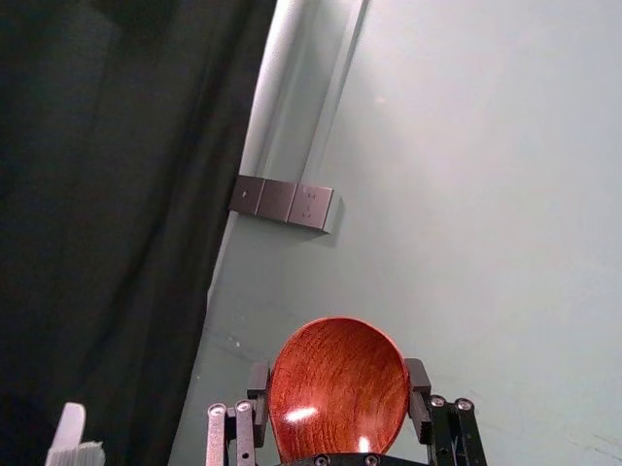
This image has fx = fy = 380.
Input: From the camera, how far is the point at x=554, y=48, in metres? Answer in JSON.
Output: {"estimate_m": 0.636}
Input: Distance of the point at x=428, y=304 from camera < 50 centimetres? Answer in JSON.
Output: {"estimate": false}
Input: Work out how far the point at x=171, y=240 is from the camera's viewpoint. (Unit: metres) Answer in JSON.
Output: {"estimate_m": 0.853}
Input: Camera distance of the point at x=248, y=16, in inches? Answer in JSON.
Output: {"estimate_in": 33.5}
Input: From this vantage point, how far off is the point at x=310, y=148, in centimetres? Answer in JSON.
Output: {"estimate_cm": 84.5}
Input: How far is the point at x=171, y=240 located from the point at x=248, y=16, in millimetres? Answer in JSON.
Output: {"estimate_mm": 532}
